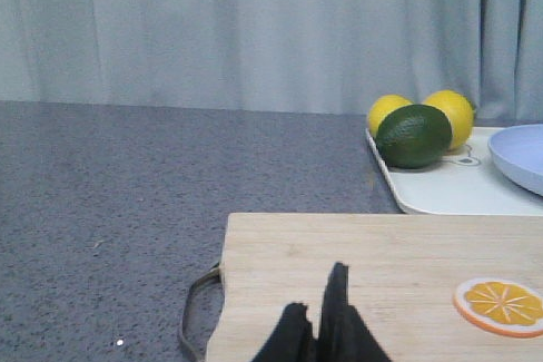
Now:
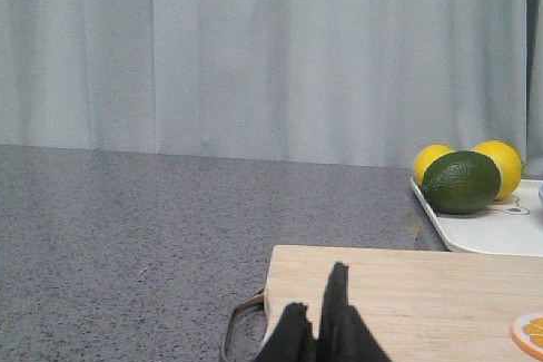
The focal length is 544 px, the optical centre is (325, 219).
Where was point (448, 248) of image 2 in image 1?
[401, 209]
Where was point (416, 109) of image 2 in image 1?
[372, 55]
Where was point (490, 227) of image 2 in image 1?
[441, 183]
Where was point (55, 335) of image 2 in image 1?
[13, 319]
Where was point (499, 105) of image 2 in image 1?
[454, 50]
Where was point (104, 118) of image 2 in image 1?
[45, 68]
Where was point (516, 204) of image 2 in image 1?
[468, 154]
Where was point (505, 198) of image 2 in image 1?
[458, 148]
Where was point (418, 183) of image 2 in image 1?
[373, 136]
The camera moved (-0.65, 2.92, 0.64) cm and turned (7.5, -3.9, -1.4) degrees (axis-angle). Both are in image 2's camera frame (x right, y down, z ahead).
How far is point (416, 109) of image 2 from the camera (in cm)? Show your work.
Same point in image 1: (372, 55)
Lens distortion: small
Without the rotation = (372, 55) rotated by (-7.5, 3.9, 1.4) degrees = (411, 131)
Parallax in y = 131 - 109 = 22 px
Pixels from centre = 131 - 219 = -88 px
Depth = (focal length * move down - pixels from centre * move ahead) / parallax = (544 * 2.92 - (-88) * 0.64) / 22 = (1588.48 - (-56.32)) / 22 = 1644.8 / 22 = 74.8 cm
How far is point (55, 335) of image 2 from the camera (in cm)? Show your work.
Same point in image 1: (13, 319)
Lens distortion: small
Without the rotation = (13, 319) rotated by (-7.5, 3.9, 1.4) degrees = (48, 382)
Parallax in y = 382 - 335 = 47 px
Pixels from centre = 382 - 219 = 163 px
Depth = (focal length * move down - pixels from centre * move ahead) / parallax = (544 * 2.92 - 163 * 0.64) / 47 = (1588.48 - 104.32) / 47 = 1484.16 / 47 = 31.6 cm
